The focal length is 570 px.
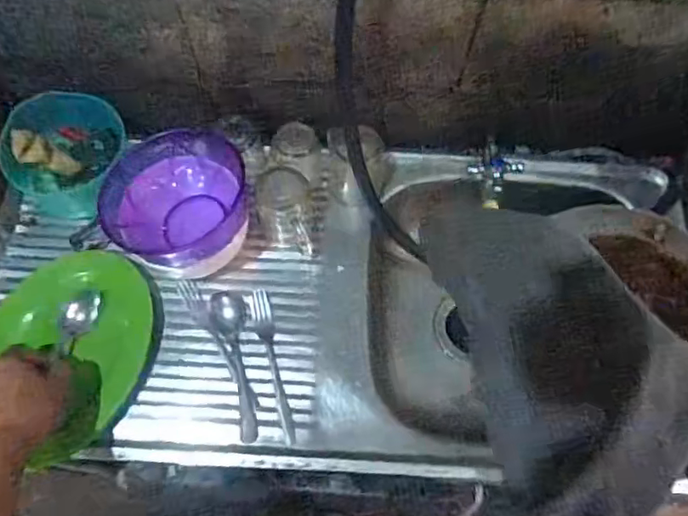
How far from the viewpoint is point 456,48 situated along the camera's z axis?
23.88 inches

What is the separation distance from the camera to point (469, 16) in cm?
57.0

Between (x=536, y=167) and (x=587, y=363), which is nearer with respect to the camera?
(x=587, y=363)

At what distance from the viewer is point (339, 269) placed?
690 mm

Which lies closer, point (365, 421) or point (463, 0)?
point (463, 0)

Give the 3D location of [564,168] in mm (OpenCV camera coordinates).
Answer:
(300, -122, 778)

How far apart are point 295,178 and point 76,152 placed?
29.2 cm

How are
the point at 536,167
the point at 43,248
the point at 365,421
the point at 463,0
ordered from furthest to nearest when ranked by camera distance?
the point at 536,167
the point at 43,248
the point at 365,421
the point at 463,0

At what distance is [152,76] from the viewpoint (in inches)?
25.11

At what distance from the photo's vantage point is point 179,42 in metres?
0.605

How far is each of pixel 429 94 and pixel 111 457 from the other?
0.538m

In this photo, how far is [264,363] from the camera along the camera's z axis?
25.50 inches

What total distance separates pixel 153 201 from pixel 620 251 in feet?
1.911

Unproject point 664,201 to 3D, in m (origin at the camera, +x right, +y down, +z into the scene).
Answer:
(0.419, -0.073, 0.745)

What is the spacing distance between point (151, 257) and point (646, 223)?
0.595 m

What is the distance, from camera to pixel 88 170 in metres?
0.733

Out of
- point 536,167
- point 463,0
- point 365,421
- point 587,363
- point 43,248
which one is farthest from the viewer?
point 536,167

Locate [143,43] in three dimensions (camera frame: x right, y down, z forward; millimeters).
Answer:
(-215, -229, 607)

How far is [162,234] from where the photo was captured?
65.9 centimetres

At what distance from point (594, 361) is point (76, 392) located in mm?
547

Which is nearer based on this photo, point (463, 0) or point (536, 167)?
point (463, 0)

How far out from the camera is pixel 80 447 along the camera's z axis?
1.965 ft

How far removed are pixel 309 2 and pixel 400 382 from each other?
1.492 ft
